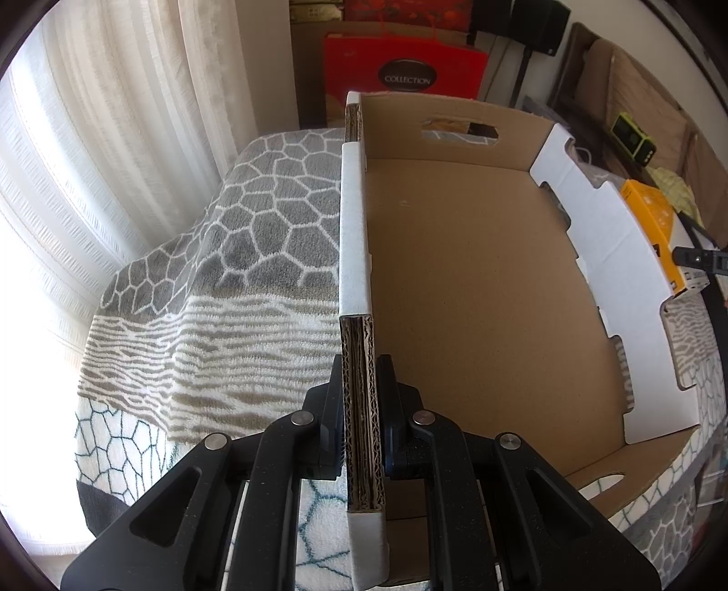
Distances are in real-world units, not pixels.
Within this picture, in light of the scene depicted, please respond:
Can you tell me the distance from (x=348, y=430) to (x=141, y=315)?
0.780 feet

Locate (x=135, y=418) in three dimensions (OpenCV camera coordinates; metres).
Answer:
(-0.185, 0.103, 0.160)

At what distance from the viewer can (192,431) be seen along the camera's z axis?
11.4cm

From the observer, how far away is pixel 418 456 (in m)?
0.066

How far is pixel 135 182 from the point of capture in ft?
0.698

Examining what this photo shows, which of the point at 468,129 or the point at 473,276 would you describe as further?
the point at 468,129

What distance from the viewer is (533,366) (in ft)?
0.424

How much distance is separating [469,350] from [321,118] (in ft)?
1.820

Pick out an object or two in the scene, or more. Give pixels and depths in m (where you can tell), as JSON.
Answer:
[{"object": "box", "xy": [655, 223]}, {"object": "blanket", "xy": [254, 226], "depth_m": 0.180}, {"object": "tray", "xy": [478, 294], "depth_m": 0.151}]

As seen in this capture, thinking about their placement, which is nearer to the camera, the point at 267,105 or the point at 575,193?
the point at 575,193

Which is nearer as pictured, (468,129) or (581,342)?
(581,342)

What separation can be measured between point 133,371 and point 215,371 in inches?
5.18

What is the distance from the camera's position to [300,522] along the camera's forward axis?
95mm

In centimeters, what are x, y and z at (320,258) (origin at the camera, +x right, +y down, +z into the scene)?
(-2.3, -2.1, 16.5)

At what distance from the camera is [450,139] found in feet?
0.639

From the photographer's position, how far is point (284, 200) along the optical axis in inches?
7.52

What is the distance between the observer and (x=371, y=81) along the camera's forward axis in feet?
1.408

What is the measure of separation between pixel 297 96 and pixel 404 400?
0.480 meters
